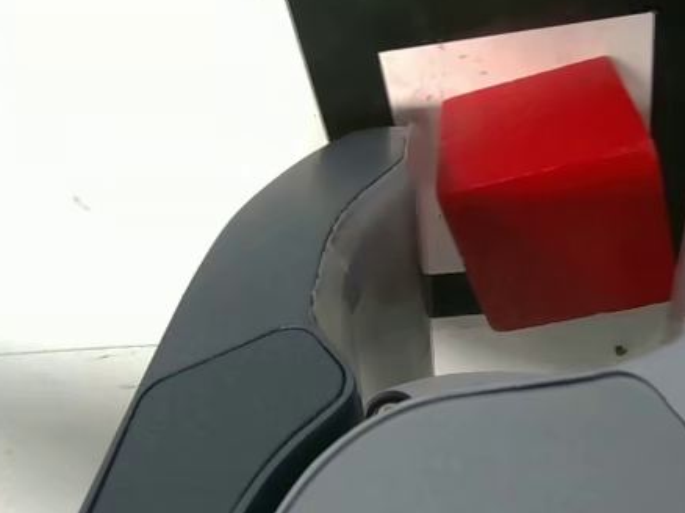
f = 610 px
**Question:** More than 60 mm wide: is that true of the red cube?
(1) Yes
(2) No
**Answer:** 2

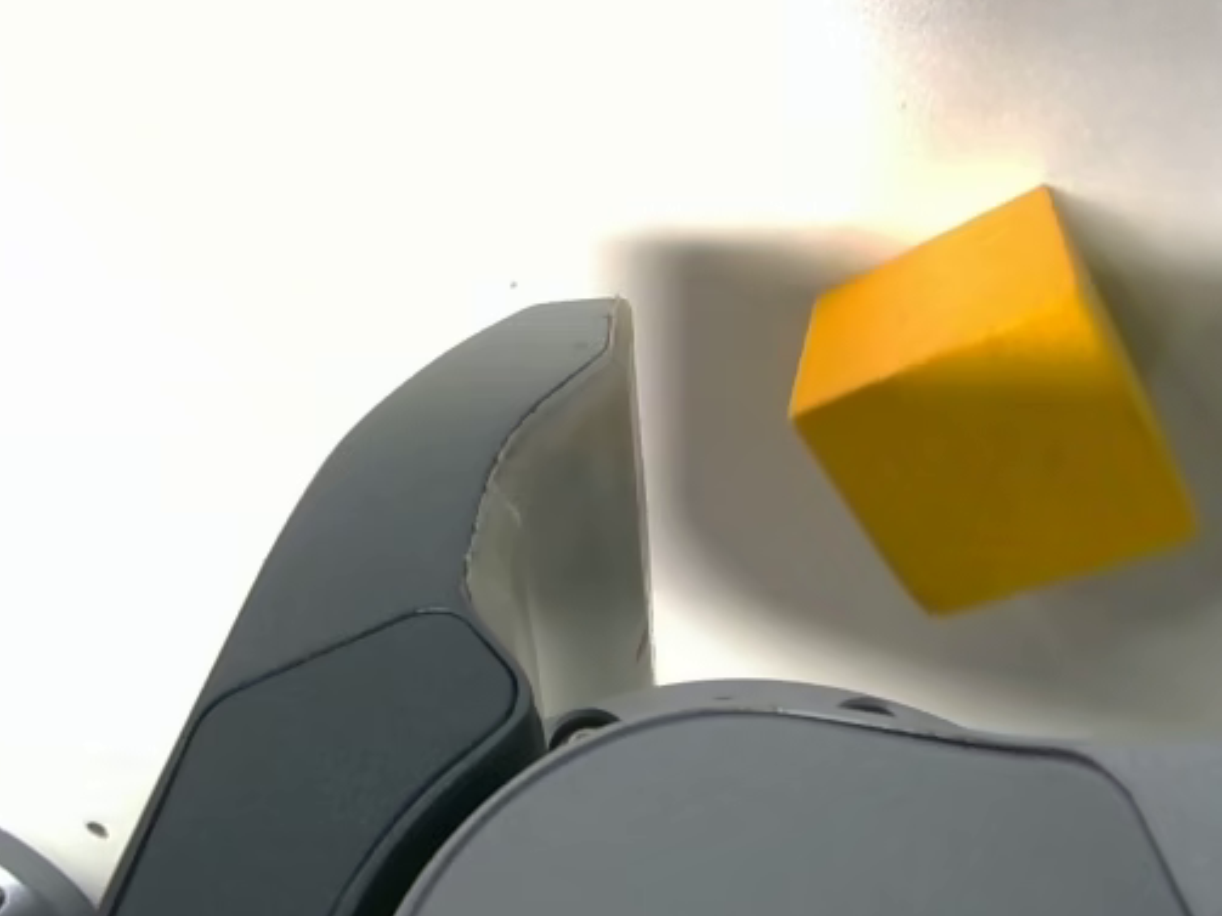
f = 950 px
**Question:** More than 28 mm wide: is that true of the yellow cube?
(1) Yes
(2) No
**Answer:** 1

